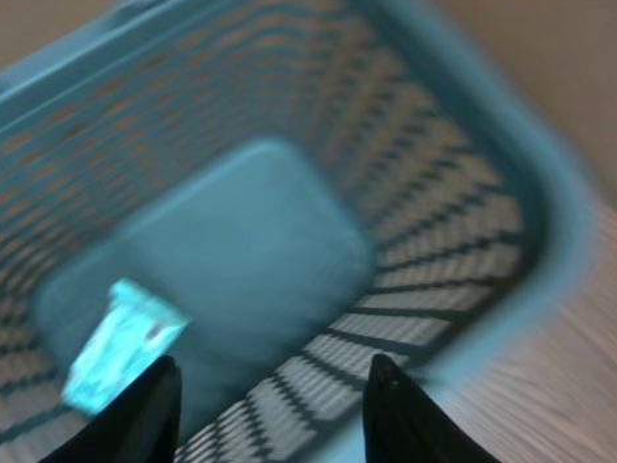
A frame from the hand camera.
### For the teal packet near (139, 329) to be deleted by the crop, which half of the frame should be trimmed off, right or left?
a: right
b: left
b

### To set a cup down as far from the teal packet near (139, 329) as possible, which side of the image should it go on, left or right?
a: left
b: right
b

